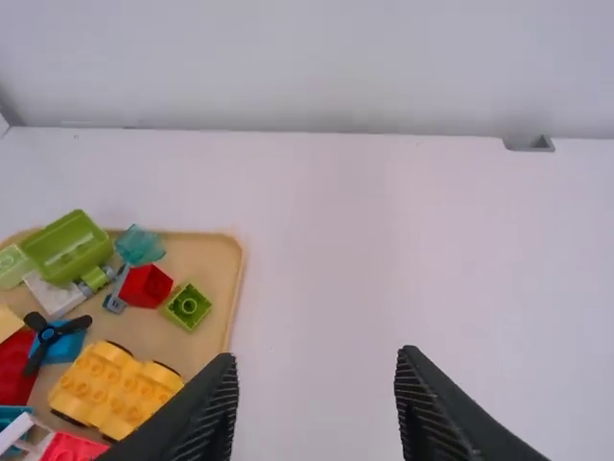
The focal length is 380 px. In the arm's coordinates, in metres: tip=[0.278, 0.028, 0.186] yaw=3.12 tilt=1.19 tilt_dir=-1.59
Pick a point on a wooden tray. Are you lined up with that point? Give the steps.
Wooden tray: at (206, 252)
Spot straight below the gripper: below the image
Error right in the image ≈ -0.119 m
Error up in the image ≈ 0.214 m
Image right, in the arm's axes = (cos(yaw), sin(yaw)) = (cos(3.12), sin(3.12)) = (-1.000, 0.022)
Image up, in the arm's axes = (-sin(yaw), cos(yaw)) = (-0.022, -1.000)
Move = error right × image right + error up × image up = -0.119 × (-1.000, 0.022) + 0.214 × (-0.022, -1.000) = (0.114, -0.217) m
New position = tip + move = (0.278, 0.028) + (0.114, -0.217) = (0.392, -0.189) m
Distance to move = √(0.114² + (-0.217)²) = 0.245 m
Lined up (within 0.02 m)? 0.245 ≥ 0.02, so no
